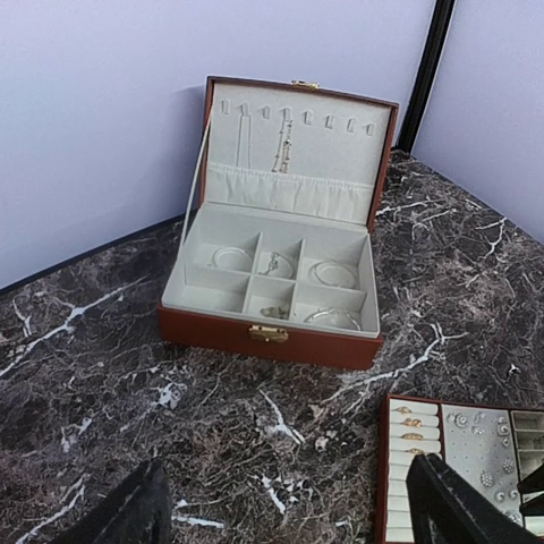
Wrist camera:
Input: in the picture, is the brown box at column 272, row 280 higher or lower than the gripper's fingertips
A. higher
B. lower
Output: A. higher
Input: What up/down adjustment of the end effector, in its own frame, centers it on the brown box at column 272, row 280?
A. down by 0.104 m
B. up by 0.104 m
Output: A. down by 0.104 m
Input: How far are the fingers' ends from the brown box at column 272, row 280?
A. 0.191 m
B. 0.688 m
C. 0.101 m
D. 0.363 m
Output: D. 0.363 m
